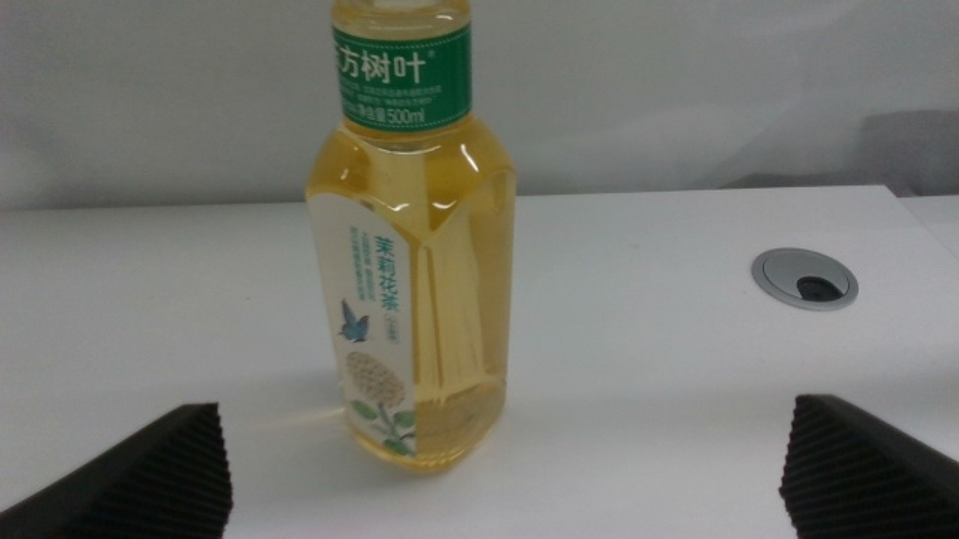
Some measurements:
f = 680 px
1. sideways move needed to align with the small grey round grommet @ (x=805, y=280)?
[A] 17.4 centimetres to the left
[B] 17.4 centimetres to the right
[B] 17.4 centimetres to the right
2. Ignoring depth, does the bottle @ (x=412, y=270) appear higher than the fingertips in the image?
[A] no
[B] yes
[B] yes
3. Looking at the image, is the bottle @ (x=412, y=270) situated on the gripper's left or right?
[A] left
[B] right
[A] left
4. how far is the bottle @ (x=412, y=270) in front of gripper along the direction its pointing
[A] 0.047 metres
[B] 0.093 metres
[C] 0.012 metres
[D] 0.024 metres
[B] 0.093 metres
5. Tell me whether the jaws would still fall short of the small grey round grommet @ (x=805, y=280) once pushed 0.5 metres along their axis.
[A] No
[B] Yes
[A] No
